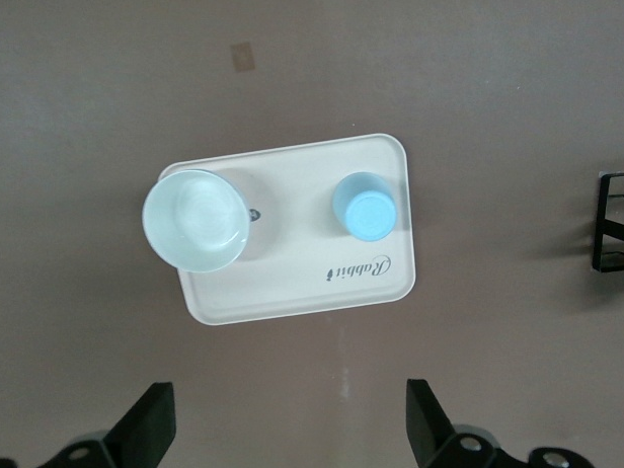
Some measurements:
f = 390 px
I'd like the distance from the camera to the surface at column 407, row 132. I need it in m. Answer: That's 0.474 m.
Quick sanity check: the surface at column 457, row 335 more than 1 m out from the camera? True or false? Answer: false
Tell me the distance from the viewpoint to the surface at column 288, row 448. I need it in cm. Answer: The depth is 59.7 cm.
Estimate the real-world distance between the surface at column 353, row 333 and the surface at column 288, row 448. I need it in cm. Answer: Around 21.9 cm, point to point.
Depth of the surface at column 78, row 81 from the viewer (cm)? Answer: I'd estimate 45.5 cm.
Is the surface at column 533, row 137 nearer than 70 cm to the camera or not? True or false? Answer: true
